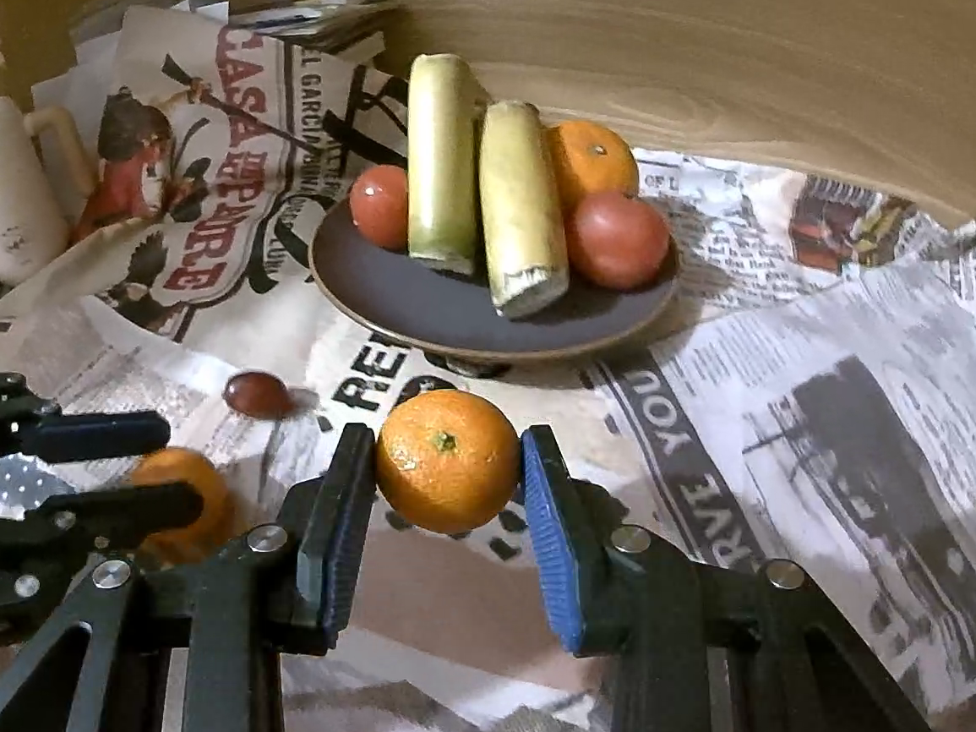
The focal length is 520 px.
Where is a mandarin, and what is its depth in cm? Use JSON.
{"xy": [446, 461], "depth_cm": 10.6}
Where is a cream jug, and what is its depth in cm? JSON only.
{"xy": [7, 190], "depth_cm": 28.8}
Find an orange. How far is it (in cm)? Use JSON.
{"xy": [594, 161], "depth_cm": 26.0}
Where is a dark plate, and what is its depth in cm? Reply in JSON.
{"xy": [459, 321], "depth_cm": 23.7}
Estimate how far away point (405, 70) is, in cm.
40.1
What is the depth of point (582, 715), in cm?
11.7
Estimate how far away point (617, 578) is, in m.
0.071
